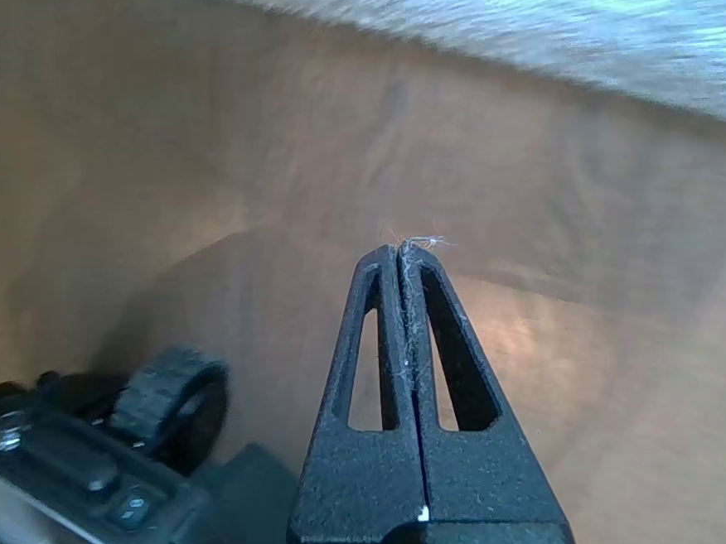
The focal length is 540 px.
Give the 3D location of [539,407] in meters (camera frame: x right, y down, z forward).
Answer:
(0.153, 0.119, 0.463)

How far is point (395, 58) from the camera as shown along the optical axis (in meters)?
0.404

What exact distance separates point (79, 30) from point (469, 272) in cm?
43.5

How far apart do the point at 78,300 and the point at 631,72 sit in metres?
0.645

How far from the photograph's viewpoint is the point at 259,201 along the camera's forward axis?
50.3cm

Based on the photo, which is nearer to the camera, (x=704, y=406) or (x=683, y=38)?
(x=683, y=38)

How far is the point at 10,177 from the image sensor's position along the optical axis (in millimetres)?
628

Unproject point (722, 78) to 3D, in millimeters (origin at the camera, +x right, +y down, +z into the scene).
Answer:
(215, -116, 324)

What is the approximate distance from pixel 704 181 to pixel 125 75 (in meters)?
0.496

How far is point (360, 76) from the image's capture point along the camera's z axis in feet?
1.378

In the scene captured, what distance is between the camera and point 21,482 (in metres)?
0.420

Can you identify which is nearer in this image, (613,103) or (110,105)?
(613,103)

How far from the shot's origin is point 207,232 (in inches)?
21.33

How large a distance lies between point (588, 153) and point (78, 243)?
0.559 m

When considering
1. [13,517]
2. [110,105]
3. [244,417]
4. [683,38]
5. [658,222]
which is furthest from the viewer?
[244,417]

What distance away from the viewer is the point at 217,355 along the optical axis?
0.603 metres

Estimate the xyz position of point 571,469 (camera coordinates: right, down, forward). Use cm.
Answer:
(18.5, 17.7, 47.1)

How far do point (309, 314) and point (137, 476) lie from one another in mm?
210

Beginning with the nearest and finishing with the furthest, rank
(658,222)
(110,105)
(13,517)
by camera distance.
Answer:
1. (658,222)
2. (13,517)
3. (110,105)

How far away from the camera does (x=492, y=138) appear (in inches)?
15.70

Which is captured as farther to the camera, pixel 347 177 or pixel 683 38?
pixel 347 177

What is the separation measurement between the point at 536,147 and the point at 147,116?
0.365 m

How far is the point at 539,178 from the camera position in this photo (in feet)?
1.298
